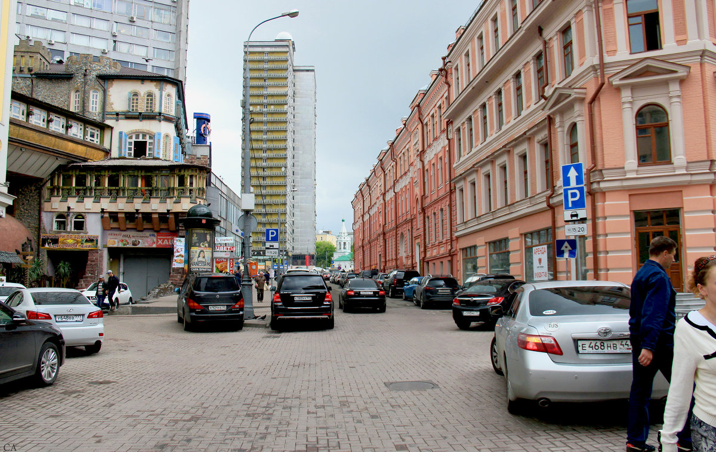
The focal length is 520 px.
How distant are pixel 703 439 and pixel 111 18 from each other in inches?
2867

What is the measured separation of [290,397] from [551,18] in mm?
19563

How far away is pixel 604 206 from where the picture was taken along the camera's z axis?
17156 mm

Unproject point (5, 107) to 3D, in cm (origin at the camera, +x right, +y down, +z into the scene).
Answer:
(-1618, -543, 2383)

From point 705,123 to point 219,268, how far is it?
73.0 ft

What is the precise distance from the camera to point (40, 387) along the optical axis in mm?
7688

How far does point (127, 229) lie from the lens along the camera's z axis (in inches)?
1485

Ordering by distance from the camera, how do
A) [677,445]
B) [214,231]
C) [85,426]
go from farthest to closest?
[214,231] > [85,426] > [677,445]

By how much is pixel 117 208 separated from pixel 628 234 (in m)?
33.1

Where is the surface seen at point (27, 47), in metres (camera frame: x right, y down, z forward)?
(-29.38, -15.84, 46.06)

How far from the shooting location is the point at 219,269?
27766mm

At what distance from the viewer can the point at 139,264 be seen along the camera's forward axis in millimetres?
38375

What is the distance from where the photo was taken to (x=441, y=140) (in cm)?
3794

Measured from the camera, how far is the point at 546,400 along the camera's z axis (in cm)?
518

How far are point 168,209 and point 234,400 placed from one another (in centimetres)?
3283

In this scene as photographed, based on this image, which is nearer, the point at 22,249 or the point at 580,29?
the point at 580,29

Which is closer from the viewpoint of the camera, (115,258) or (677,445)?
(677,445)

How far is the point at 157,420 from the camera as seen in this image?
5816 mm

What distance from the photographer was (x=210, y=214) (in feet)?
105

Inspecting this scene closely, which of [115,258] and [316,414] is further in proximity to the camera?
[115,258]

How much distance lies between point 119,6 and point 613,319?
72.0m

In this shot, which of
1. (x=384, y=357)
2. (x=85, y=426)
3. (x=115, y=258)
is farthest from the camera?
(x=115, y=258)

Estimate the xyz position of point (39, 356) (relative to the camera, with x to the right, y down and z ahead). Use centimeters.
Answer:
(-464, 190, 754)
